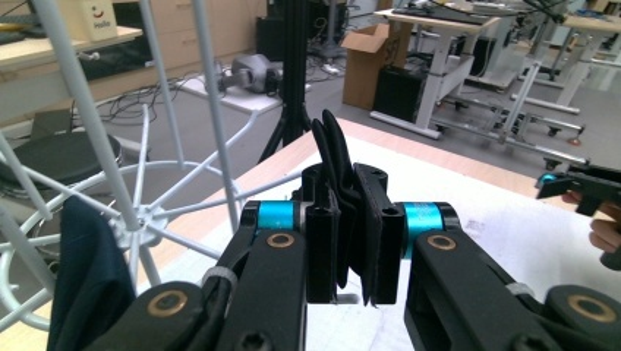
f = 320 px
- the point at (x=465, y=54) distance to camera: 2.43 m
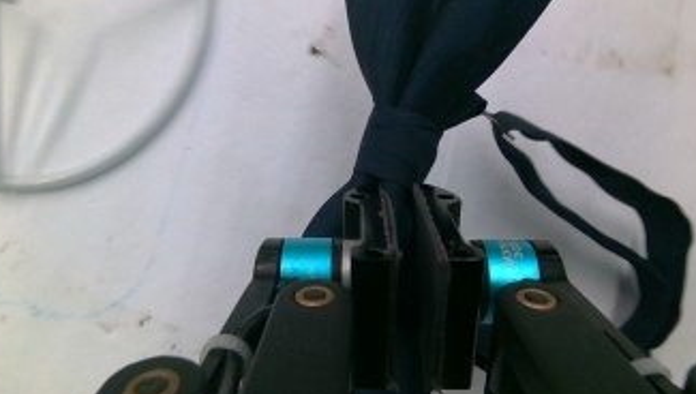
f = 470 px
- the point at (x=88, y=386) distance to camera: 0.16 m
